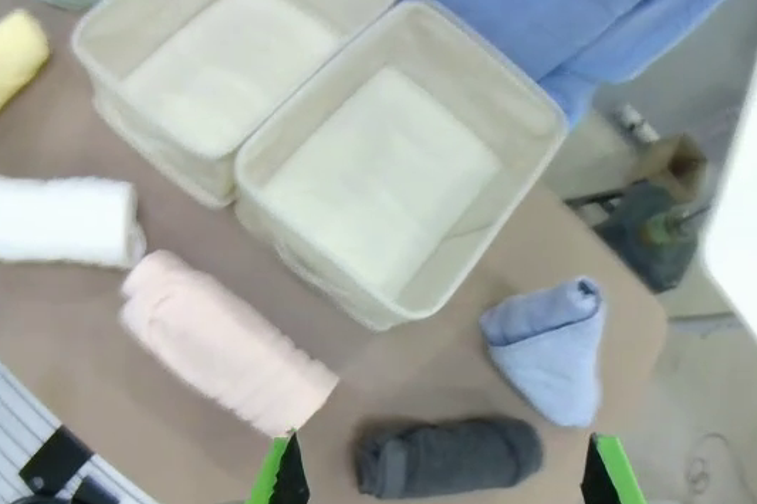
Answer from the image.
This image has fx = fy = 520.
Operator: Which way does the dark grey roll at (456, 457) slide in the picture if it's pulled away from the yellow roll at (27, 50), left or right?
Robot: Right
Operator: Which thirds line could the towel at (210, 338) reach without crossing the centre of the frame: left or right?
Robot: Left
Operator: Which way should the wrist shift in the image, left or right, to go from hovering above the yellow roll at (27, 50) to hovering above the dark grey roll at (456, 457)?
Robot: Right
